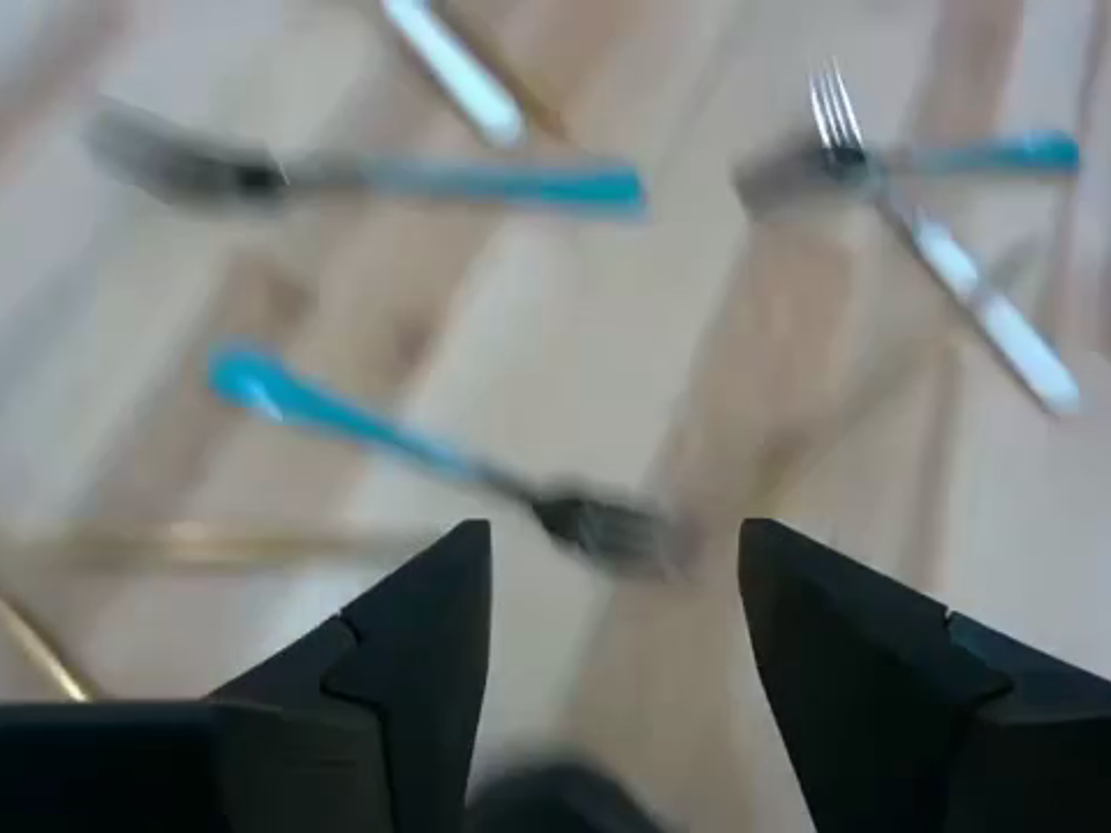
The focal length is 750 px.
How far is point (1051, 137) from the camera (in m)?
0.346
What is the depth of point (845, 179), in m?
0.320
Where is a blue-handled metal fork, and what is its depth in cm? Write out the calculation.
Location: (209, 174)
Edges: (92, 149), (642, 210)
Apparent size = √((642 - 92)² + (210 - 149)²) = 553 px
Actual size ≈ 21.2 cm
Distance = focal length × actual size / apparent size = 750 × 21.2 / 553 = 28.8 cm
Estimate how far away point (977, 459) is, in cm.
27.7
